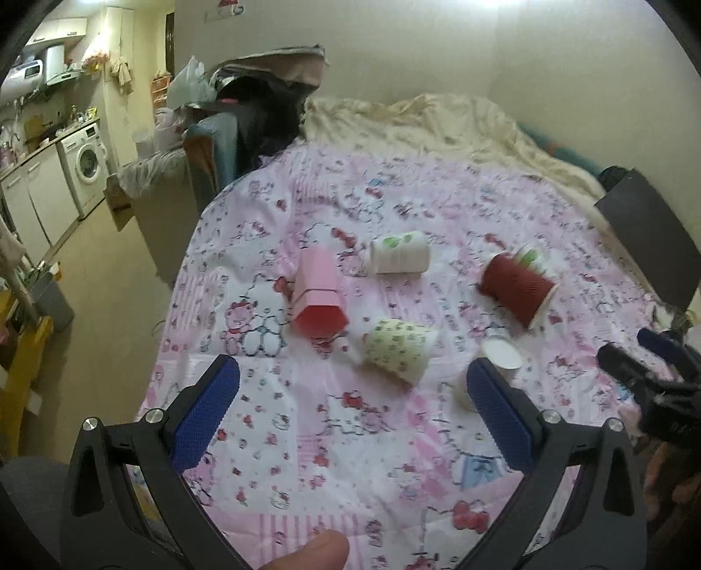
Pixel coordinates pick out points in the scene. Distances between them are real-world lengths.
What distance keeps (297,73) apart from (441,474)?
52.62 inches

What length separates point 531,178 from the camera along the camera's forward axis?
2.906ft

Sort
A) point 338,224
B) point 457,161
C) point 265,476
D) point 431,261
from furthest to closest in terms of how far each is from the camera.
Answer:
point 457,161 > point 338,224 > point 431,261 > point 265,476

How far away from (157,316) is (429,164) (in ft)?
4.289

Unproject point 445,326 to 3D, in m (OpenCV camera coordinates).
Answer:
(0.132, 0.064, 0.362)

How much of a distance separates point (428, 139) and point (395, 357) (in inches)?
47.01

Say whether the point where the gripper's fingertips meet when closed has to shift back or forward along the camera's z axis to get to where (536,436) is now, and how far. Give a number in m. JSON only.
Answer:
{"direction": "back", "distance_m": 0.076}

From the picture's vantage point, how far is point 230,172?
1.685 ft

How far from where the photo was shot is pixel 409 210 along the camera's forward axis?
1.927 ft

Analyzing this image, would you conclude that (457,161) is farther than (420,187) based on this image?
Yes

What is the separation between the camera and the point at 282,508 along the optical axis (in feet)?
0.533

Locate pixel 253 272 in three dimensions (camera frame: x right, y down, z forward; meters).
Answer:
(-0.146, -0.012, 0.385)

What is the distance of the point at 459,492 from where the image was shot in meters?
0.188

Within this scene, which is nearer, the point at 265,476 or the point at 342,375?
the point at 265,476

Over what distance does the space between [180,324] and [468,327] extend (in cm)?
41.5

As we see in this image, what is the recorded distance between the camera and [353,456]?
0.220m

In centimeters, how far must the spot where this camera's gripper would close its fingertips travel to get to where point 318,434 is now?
15.9

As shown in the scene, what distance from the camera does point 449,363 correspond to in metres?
0.320

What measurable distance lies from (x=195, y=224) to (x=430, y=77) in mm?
1600

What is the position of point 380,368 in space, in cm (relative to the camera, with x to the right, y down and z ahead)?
(3.4, 10.3, 30.6)

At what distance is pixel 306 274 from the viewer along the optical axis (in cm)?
33.5

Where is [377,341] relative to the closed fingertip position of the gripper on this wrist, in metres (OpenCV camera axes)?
(0.027, 0.028, 0.146)

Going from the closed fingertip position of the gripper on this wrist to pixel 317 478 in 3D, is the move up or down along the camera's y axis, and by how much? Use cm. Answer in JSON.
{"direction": "down", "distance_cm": 14.3}

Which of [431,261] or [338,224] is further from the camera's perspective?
[338,224]

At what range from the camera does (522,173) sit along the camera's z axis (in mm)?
919

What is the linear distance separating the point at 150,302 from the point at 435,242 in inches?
50.27

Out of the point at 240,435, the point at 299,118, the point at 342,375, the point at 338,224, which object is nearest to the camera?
the point at 240,435
